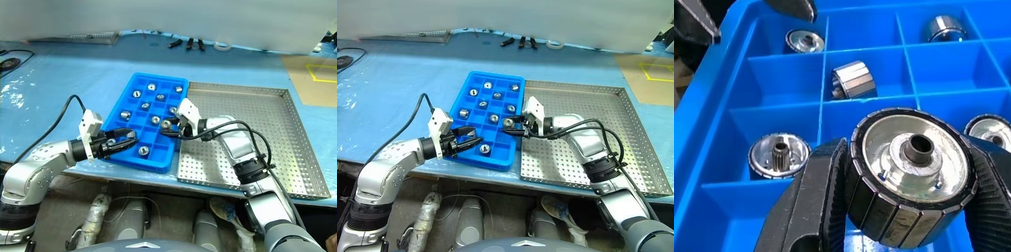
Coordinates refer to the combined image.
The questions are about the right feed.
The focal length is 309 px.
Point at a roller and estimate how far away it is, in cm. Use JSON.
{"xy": [911, 174], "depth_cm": 7.6}
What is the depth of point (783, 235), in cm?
6.1
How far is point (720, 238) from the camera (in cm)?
14.3
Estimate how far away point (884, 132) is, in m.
0.091
